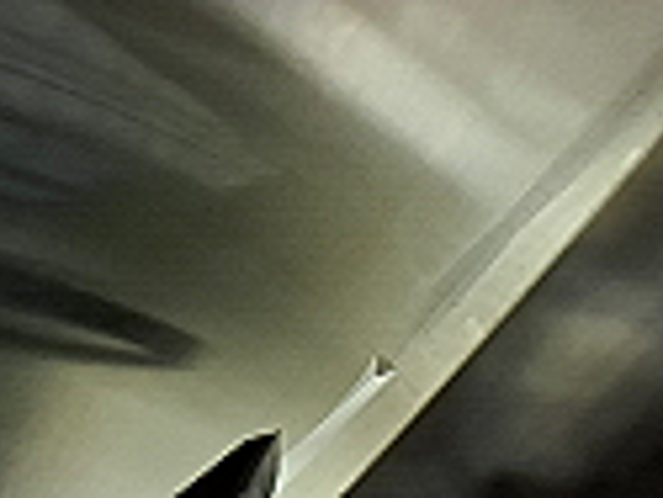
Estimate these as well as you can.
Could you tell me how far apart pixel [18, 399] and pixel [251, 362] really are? Approximately 0.059 metres
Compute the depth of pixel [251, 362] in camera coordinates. Approximately 0.149 metres
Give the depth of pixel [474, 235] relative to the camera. Approximately 0.156 metres
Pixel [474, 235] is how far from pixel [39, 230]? Approximately 0.120 metres
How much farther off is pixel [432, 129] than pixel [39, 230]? Approximately 0.024 metres
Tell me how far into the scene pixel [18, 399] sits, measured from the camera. Approximately 0.130 metres
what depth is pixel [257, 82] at Approximately 0.110 metres
